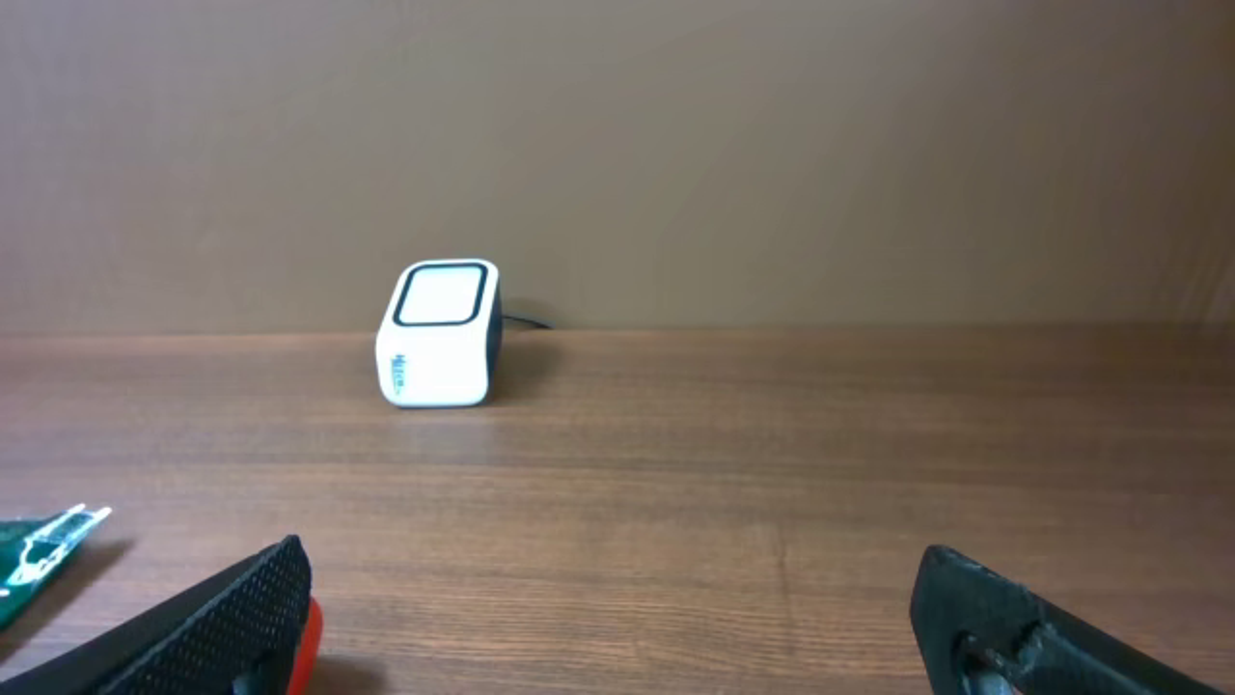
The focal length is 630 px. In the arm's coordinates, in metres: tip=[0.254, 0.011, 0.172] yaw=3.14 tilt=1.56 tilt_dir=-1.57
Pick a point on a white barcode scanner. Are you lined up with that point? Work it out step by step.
White barcode scanner: at (439, 334)
Spot straight below the gripper: below the image
Gap right in the image ≈ -0.142 m
Gap up in the image ≈ 0.379 m
Image right, in the arm's axes = (cos(yaw), sin(yaw)) = (cos(3.14), sin(3.14)) = (-1.000, 0.002)
Image up, in the arm's axes = (-sin(yaw), cos(yaw)) = (-0.002, -1.000)
Move = gap right × image right + gap up × image up = -0.142 × (-1.000, 0.002) + 0.379 × (-0.002, -1.000) = (0.141, -0.379) m
Goal = tip + move = (0.254, 0.011) + (0.141, -0.379) = (0.395, -0.368) m
Length of the move = √(0.141² + (-0.379)²) = 0.404 m
Lined up (within 0.02 m)? 0.404 ≥ 0.02, so no
